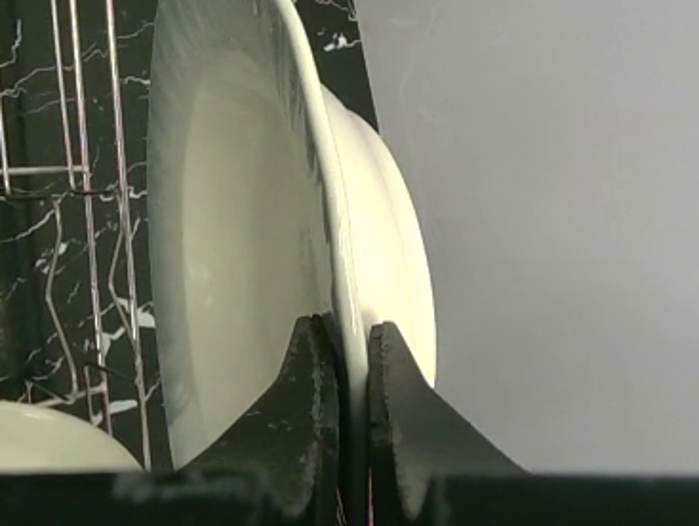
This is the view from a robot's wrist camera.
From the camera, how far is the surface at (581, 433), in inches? Estimated at 23 in.
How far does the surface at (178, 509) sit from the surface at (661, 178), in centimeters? ~48 cm
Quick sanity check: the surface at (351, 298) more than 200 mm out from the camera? no
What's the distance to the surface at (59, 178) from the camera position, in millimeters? Roughly 379 mm from the viewpoint.
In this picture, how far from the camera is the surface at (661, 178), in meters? 0.47 m or so.
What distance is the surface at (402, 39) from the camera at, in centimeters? It's about 55 cm away.
